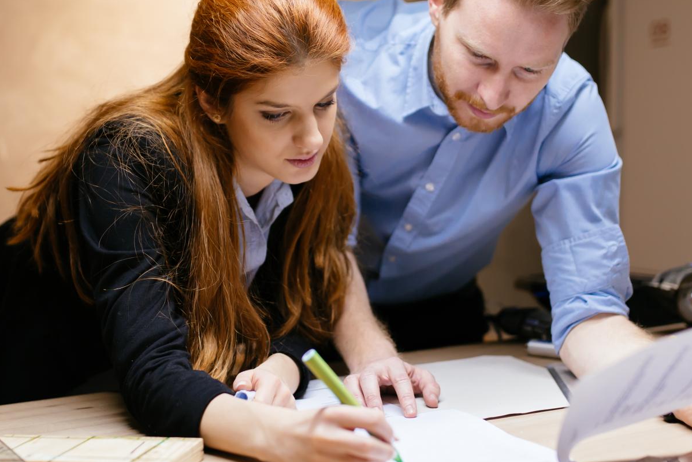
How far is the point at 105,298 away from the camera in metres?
1.01

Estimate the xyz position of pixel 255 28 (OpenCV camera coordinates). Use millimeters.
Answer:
(-115, -258, 1060)

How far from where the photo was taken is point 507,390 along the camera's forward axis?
1.13 m

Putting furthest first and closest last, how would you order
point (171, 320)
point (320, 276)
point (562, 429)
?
point (320, 276)
point (171, 320)
point (562, 429)

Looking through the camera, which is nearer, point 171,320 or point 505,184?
point 171,320

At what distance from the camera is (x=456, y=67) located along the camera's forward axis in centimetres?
131

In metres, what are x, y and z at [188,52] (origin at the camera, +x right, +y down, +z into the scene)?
(-0.22, -0.25, 1.16)

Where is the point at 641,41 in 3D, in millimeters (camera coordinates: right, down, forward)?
(1264, -808, 3561)

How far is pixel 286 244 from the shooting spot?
1255mm

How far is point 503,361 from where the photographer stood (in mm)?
1329

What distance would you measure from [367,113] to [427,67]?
131 mm

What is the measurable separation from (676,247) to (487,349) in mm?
2336

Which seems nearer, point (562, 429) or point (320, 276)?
point (562, 429)

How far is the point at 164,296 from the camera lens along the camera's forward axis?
1.01 metres

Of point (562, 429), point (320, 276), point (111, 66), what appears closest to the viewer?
point (562, 429)

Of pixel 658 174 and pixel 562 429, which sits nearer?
pixel 562 429

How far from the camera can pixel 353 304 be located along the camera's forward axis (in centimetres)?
132

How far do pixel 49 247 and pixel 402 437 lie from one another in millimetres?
637

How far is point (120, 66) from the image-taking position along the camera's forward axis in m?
3.16

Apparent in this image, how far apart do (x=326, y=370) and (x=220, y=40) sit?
0.50 meters

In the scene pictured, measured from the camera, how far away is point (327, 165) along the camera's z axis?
1256 mm

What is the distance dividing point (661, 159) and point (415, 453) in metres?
3.00

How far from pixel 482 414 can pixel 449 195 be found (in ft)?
1.83
